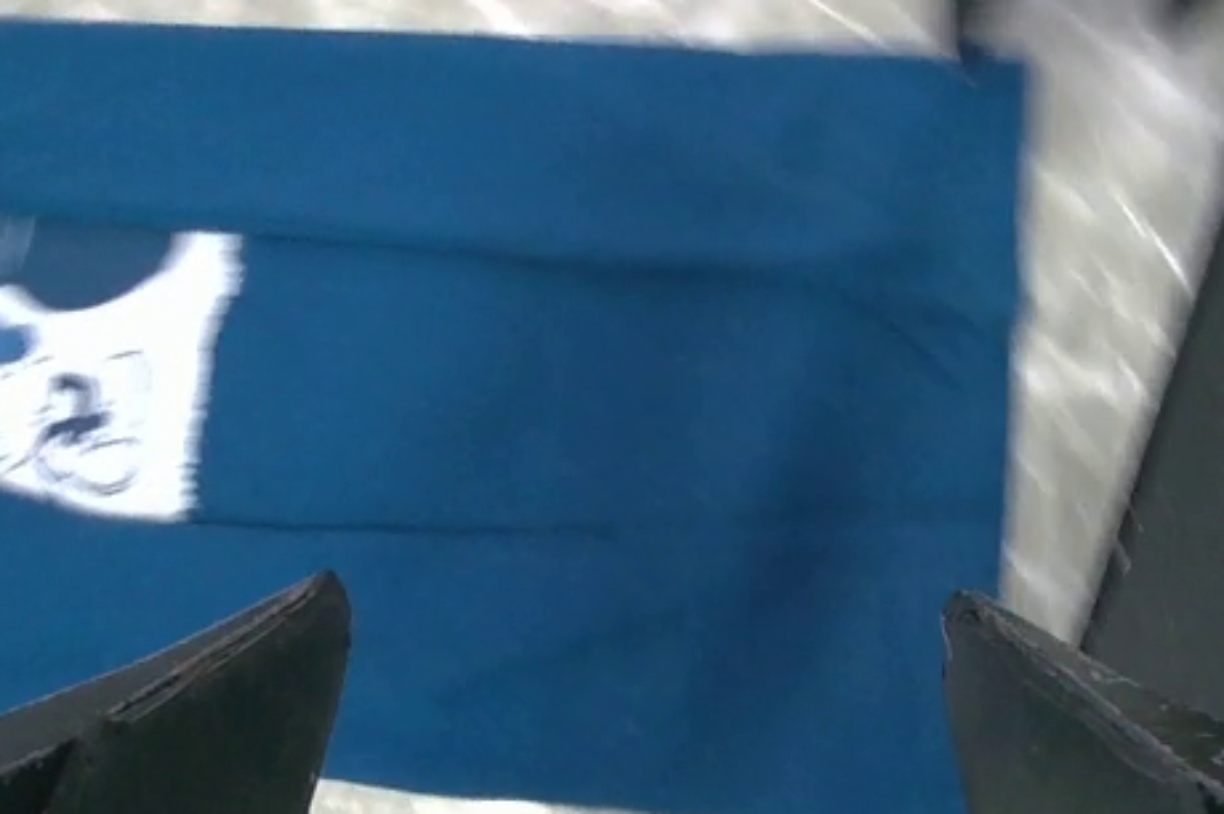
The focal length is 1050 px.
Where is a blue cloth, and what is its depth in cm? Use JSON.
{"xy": [589, 347], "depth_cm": 33.9}
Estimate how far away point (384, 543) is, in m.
0.333
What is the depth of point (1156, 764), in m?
0.085
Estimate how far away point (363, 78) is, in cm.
36.4
